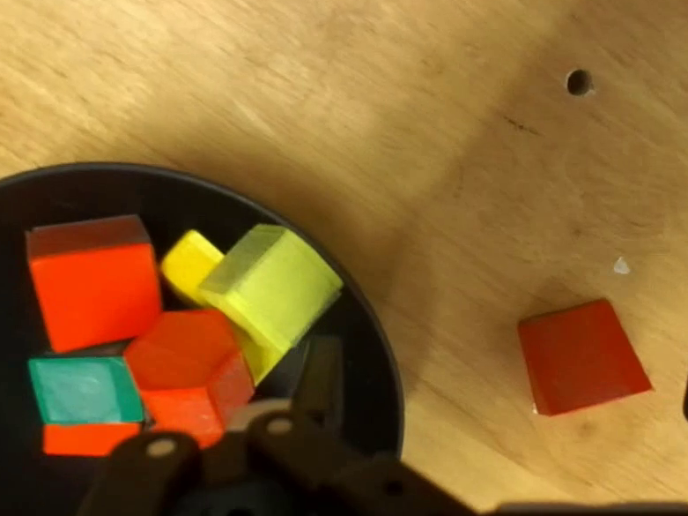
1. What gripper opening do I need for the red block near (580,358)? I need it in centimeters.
~4.1 cm
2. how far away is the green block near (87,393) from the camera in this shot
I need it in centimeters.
~22.8 cm
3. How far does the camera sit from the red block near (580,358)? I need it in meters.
~0.255 m
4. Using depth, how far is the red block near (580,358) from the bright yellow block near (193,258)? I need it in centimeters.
~15.2 cm
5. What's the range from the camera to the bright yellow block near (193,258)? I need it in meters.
~0.235 m
